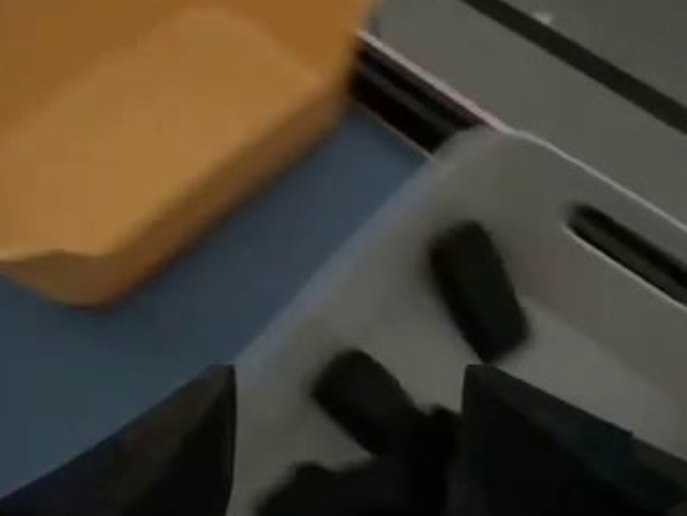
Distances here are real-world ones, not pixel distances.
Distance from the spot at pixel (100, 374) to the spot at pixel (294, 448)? 9.1 cm
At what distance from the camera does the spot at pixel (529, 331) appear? 24.1 cm
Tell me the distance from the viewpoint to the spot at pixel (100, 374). 24.4 cm
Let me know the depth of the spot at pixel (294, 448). 23.1 cm
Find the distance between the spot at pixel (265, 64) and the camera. 32.3 cm
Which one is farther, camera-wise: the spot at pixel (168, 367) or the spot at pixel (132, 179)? The spot at pixel (132, 179)
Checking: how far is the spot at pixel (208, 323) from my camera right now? 25.7 cm
